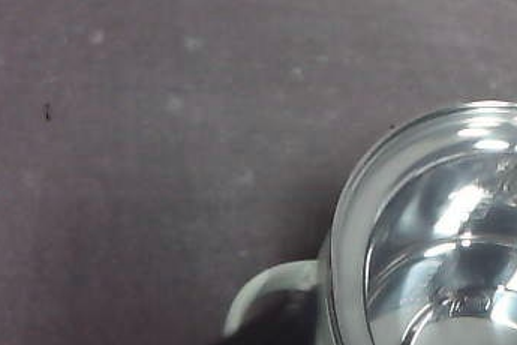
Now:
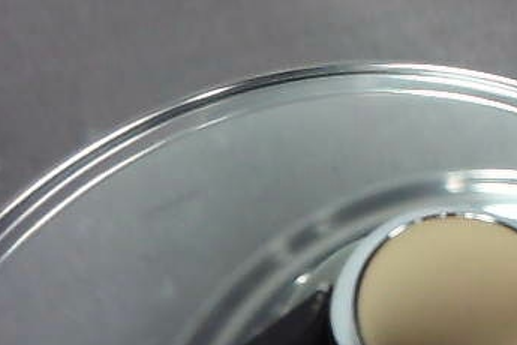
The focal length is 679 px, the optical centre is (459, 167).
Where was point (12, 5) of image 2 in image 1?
out of view
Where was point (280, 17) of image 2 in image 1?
[354, 0]
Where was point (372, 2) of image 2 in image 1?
[430, 12]
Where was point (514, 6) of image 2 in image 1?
out of view
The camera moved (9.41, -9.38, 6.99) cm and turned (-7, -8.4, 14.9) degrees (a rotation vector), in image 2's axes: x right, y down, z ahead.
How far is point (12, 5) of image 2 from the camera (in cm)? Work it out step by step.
In image 1: out of view, so can't triangulate
Estimated depth ≈ 56.3 cm
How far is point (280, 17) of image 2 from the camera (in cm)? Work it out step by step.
In image 1: (354, 0)
Lens distortion: small
Without the rotation = (354, 0) rotated by (7, 8.4, -14.9) degrees = (401, -66)
Disparity in x = 401 − 280 = 121 px
Pixels from centre = 401 − 459 = -58 px
Depth = (focal length × move right − pixels from centre × move ahead) ÷ disparity = (679 × 9.41 − (-58) × 6.99) ÷ 121 = (6389.39 − (-405.42)) ÷ 121 = 6794.81 ÷ 121 = 56.2 cm
